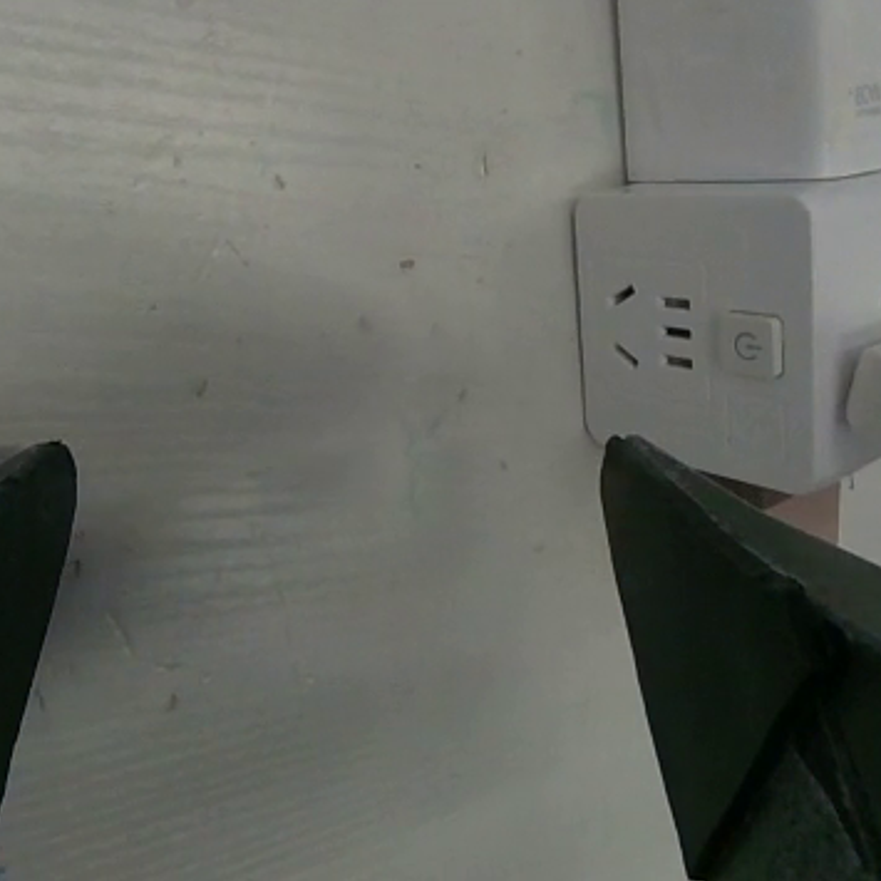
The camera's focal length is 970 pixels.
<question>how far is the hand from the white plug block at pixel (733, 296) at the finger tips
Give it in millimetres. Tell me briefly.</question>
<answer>Straight-line range from the fingertips to the white plug block at pixel (733, 296): 89 mm.</answer>
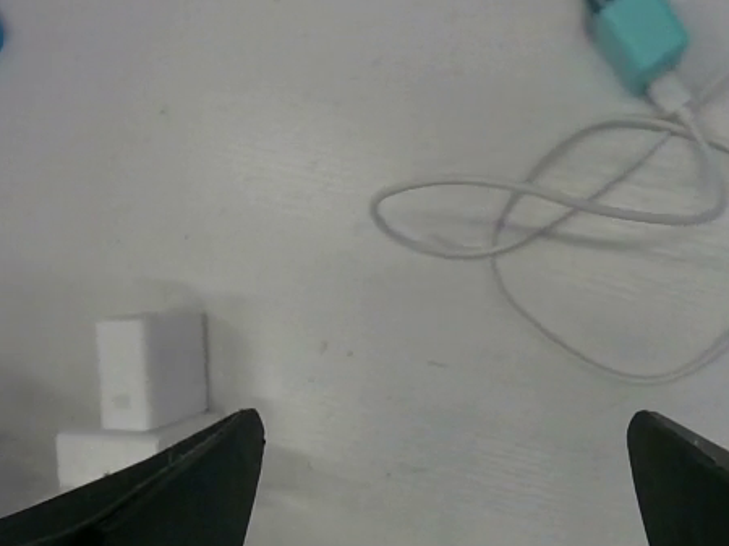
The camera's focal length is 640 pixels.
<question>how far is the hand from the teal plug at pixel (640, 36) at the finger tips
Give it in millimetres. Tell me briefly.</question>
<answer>Straight-line range from the fingertips to the teal plug at pixel (640, 36): 201 mm.</answer>
